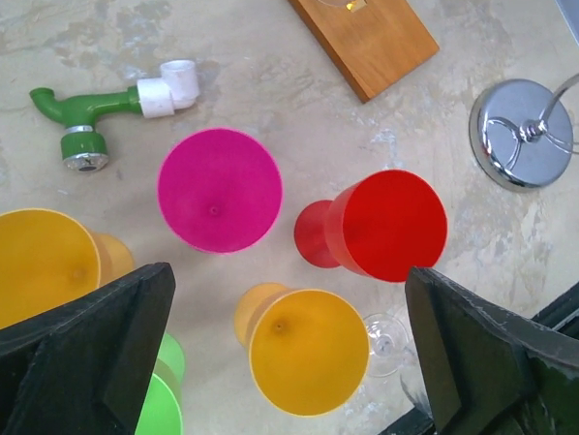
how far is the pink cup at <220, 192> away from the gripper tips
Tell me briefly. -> That's about 234 mm.
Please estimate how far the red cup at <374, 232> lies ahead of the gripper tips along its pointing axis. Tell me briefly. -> That'd be 151 mm.
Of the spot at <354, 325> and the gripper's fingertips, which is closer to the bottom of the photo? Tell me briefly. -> The spot at <354, 325> is closer to the bottom edge than the gripper's fingertips.
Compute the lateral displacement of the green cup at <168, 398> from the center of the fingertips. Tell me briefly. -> My estimate is 80 mm left.
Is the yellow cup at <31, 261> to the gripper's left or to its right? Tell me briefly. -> It's left for the yellow cup at <31, 261>.
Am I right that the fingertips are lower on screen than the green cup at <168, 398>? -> No.
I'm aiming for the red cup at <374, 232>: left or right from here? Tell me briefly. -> Easy: right.
